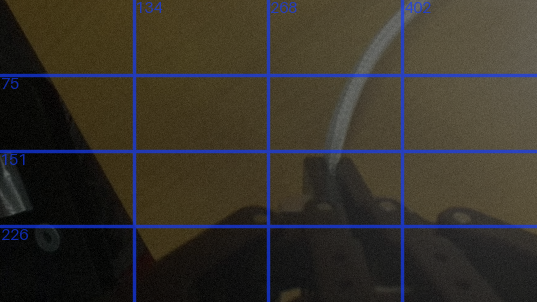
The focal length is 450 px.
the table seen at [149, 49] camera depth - 8.9 inches
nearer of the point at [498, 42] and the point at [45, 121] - the point at [498, 42]
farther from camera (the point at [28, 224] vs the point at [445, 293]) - the point at [28, 224]
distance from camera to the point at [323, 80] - 8.1 inches
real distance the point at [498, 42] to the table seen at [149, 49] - 6.3 inches
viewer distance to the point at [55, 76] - 9.8 inches
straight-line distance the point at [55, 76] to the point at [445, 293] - 9.2 inches
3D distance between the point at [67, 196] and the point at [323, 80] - 6.8 inches
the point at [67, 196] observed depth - 10.7 inches
